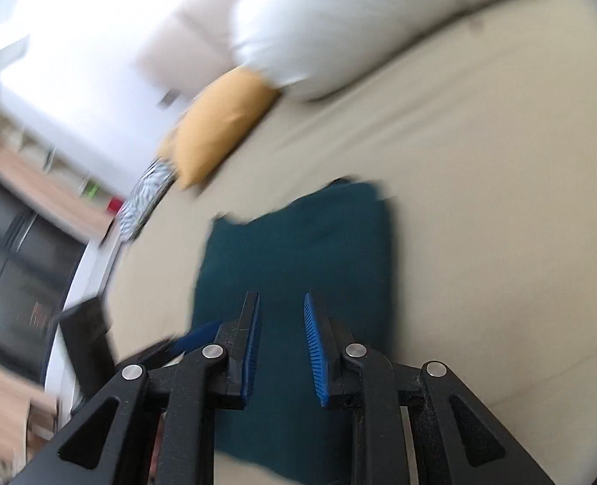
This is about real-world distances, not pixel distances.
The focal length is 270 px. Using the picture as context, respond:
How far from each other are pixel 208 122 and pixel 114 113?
1.957m

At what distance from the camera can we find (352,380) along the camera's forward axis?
7.1 cm

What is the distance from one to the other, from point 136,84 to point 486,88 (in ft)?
7.316

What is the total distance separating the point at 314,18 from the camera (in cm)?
23.9

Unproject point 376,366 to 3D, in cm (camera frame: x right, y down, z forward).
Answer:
(2.4, 3.7, 7.2)

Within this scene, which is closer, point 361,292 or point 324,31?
point 361,292

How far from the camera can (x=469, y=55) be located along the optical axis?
0.208 metres

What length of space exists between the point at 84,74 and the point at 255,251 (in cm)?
239.2

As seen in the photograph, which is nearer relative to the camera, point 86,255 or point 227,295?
point 227,295

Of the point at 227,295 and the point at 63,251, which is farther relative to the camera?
the point at 63,251

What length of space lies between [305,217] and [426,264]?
12.2 centimetres

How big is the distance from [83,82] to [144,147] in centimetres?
87.5

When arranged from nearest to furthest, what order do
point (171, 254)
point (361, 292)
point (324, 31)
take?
point (361, 292) → point (324, 31) → point (171, 254)

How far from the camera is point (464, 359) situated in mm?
122

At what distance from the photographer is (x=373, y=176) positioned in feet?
0.775

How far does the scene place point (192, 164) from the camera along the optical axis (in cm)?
51.0

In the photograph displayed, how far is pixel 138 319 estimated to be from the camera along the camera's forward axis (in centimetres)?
44.7

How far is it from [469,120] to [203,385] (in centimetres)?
26.4

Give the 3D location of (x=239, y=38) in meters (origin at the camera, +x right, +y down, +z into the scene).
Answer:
(-0.076, -0.278, 0.279)

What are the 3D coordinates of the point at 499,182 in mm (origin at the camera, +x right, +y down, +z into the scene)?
(147, -42, 150)

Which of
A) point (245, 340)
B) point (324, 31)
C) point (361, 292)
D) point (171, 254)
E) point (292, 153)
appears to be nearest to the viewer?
point (245, 340)

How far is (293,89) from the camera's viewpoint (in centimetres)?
32.3

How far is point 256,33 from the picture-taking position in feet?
0.872
